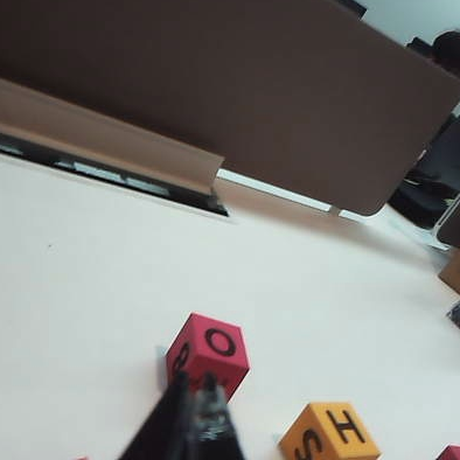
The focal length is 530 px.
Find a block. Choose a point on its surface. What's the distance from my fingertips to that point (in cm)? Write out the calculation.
Where the fingertips would meet: pixel (193, 393), depth ~ 9.5 cm
Block: pixel (327, 431), depth ~ 42.2 cm
Forward = object depth - fingertip depth = 42.2 - 9.5 = 32.7 cm
Right of the fingertips ~ 7.4 cm
Down from the fingertips ~ 16.0 cm
Total distance = sqrt(forward**2 + right**2 + down**2) = sqrt(32.7**2 + 7.4**2 + 16.0**2) = 37.1 cm
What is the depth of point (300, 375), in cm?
55.7
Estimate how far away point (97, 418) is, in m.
0.388
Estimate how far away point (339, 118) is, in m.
0.944
